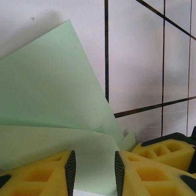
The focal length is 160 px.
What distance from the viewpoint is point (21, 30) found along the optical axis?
0.07 meters

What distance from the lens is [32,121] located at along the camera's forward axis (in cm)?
8.0

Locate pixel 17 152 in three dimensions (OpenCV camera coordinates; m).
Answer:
(-0.037, 0.025, 0.072)

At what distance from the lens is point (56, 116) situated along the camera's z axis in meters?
0.09

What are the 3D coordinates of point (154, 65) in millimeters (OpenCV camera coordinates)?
(59, -34, 173)

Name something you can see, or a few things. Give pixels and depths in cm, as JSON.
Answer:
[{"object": "sheet", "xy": [44, 81], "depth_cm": 8.5}]

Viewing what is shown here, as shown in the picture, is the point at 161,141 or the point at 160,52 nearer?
the point at 161,141

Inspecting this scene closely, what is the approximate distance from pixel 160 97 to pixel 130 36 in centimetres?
8.4

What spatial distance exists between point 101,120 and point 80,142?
0.03m

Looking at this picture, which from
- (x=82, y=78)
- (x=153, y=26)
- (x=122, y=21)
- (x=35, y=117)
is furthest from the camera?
(x=153, y=26)

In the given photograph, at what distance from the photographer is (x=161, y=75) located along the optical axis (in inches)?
7.35

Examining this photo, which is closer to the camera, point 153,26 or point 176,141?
point 176,141

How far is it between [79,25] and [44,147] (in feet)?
0.24

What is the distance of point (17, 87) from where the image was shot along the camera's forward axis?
0.07m

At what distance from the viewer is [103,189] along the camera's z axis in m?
0.12

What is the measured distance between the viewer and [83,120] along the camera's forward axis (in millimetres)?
105

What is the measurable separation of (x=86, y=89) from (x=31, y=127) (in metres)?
0.04

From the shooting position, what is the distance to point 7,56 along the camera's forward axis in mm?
70
